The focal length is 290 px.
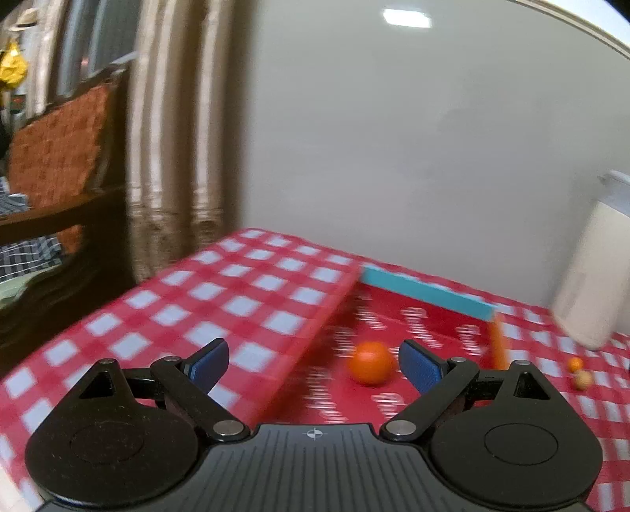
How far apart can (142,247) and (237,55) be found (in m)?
0.455

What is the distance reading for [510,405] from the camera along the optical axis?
0.061 m

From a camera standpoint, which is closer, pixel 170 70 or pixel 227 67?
pixel 170 70

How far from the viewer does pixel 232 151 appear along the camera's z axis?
58.0 centimetres

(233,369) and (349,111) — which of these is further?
(349,111)

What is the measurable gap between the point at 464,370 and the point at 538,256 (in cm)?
48.1

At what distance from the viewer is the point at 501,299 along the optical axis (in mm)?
413

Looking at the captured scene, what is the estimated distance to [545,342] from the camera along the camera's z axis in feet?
1.033

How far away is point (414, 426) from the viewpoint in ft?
0.199

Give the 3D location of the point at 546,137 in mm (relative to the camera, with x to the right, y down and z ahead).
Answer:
(383, -222, 335)

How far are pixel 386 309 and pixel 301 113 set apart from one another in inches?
15.28

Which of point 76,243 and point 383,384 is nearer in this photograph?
point 383,384

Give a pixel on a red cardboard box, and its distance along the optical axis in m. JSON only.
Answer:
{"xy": [429, 292], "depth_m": 0.313}

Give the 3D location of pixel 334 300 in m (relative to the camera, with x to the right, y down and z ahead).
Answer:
(0.018, 0.026, 0.265)

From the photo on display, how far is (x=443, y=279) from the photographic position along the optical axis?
456 millimetres

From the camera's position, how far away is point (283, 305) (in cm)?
34.8

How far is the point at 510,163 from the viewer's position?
38.3cm

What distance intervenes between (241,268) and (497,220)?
42.5cm

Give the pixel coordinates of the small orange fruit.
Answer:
(576, 363)

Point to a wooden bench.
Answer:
(55, 166)
